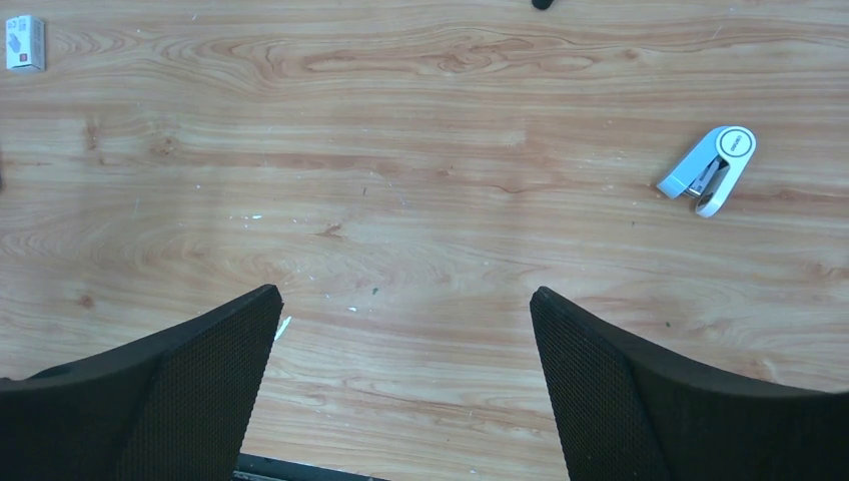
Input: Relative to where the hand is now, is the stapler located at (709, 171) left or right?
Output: right
